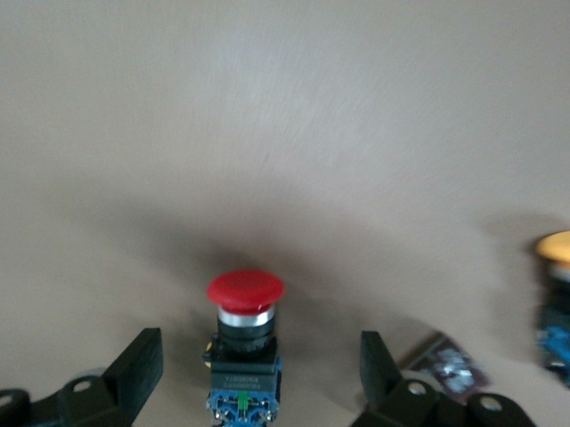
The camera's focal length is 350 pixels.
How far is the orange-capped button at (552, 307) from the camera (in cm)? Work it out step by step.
Real size ≈ 7.3 cm
Edge pixels: (552, 234), (552, 370)
Apparent size = 370 - 234 = 136 px
Depth = focal length × real size / apparent size = 350 × 7.3 / 136 = 18.8 cm
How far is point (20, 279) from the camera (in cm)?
19.4
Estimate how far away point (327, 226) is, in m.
0.186
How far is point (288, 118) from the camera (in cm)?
18.0
